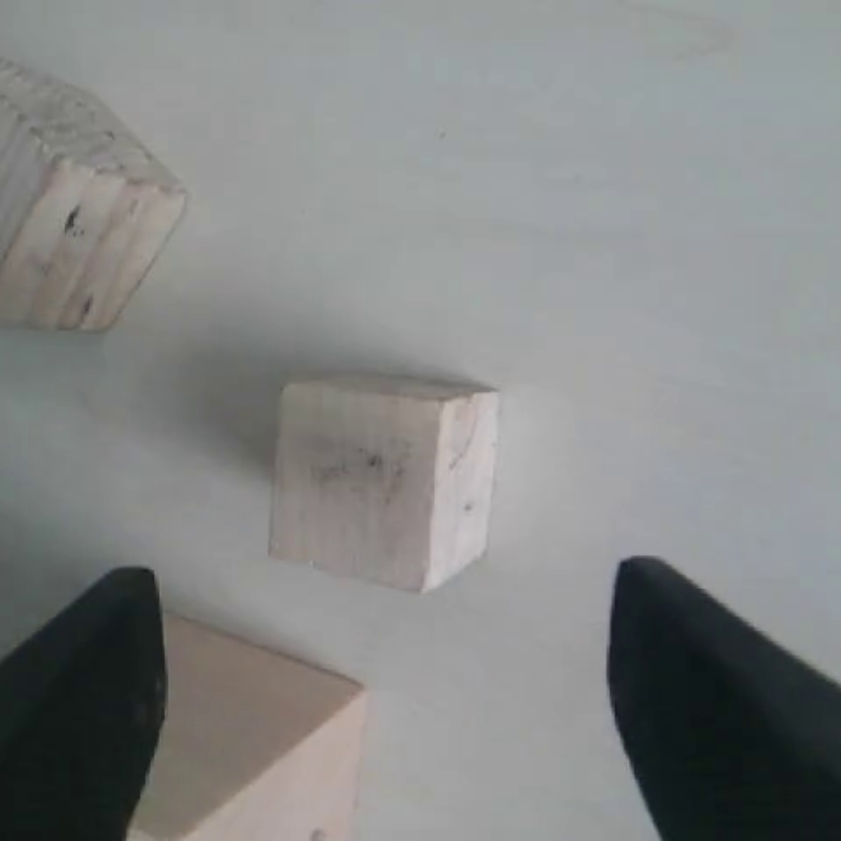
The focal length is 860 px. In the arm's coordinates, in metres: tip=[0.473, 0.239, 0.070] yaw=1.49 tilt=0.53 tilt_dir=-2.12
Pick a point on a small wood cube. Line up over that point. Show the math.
Small wood cube: pixel (384, 482)
Going straight down, the gripper lands at: (560, 489)
Gap right in the picture ≈ -0.027 m
Gap up in the picture ≈ 0.006 m
Picture right, in the arm's axes = (cos(yaw), sin(yaw)) = (cos(1.49), sin(1.49)) = (0.081, 0.997)
Picture up, in the arm's axes = (-sin(yaw), cos(yaw)) = (-0.997, 0.081)
Move = gap right × picture right + gap up × picture up = -0.027 × (0.081, 0.997) + 0.006 × (-0.997, 0.081) = (-0.008, -0.026) m
New position = tip + move = (0.473, 0.239) + (-0.008, -0.026) = (0.465, 0.213) m
Length of the move = √((-0.008)² + (-0.026)²) = 0.027 m
Lined up before the move (within 0.02 m)? 0.027 ≥ 0.02, so no
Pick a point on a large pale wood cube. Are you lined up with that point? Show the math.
Large pale wood cube: pixel (34, 211)
Going straight down, the gripper lands at: (560, 489)
Gap right in the picture ≈ -0.120 m
Gap up in the picture ≈ 0.062 m
Picture right, in the arm's axes = (cos(yaw), sin(yaw)) = (cos(1.49), sin(1.49)) = (0.081, 0.997)
Picture up, in the arm's axes = (-sin(yaw), cos(yaw)) = (-0.997, 0.081)
Move = gap right × picture right + gap up × picture up = -0.120 × (0.081, 0.997) + 0.062 × (-0.997, 0.081) = (-0.072, -0.115) m
New position = tip + move = (0.473, 0.239) + (-0.072, -0.115) = (0.401, 0.124) m
Length of the move = √((-0.072)² + (-0.115)²) = 0.136 m
Lined up (within 0.02 m)? 0.136 ≥ 0.02, so no
